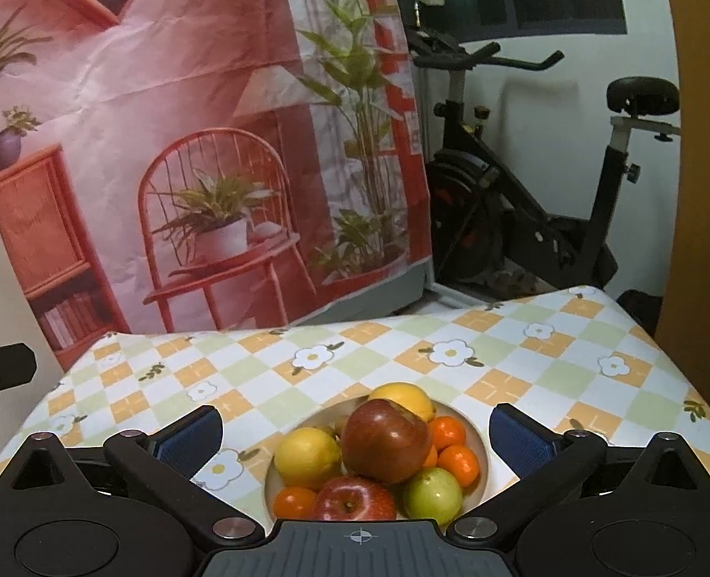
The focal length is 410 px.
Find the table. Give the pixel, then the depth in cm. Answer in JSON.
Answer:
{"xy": [539, 366], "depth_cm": 42.9}

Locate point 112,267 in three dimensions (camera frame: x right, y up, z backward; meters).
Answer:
(-0.566, 0.056, -0.842)

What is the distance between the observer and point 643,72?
0.89 meters

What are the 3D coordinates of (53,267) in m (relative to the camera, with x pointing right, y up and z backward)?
(-0.682, 0.057, -0.750)

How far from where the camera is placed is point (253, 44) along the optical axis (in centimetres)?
89.2

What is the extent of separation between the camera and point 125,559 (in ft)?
0.14

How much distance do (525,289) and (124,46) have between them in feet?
4.86

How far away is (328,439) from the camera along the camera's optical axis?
32.9 centimetres

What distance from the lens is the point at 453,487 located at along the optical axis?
0.891 feet

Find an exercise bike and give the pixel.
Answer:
[528,190]

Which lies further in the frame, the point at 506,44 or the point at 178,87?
the point at 506,44

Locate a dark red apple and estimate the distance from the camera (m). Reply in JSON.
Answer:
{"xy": [387, 440], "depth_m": 0.264}

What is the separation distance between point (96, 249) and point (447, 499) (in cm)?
89.1

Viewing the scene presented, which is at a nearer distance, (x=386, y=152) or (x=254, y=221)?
(x=254, y=221)

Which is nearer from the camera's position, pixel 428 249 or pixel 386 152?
pixel 386 152

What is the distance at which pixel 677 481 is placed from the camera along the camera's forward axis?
2.27 inches

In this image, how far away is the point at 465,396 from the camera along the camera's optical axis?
41.4cm

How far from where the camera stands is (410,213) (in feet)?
4.43

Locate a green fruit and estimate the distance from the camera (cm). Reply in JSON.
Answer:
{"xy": [432, 493], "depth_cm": 26.4}

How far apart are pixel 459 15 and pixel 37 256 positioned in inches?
69.90

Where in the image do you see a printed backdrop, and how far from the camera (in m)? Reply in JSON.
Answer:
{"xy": [182, 119], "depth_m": 0.853}

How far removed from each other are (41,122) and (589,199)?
62.82 inches
